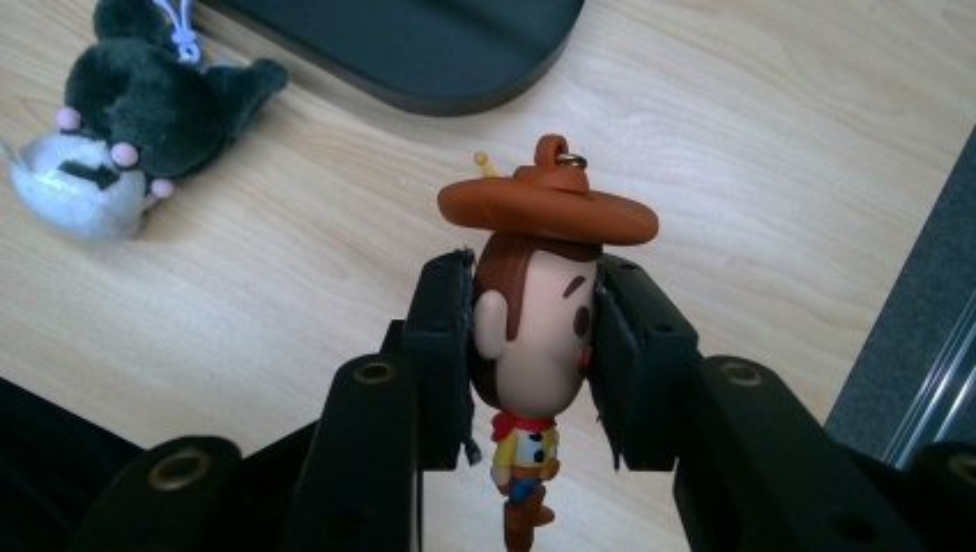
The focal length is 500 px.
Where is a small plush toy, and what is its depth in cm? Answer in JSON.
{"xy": [153, 113], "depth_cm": 22.9}
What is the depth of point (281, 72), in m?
0.25
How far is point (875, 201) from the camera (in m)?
0.28
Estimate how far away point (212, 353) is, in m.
0.27
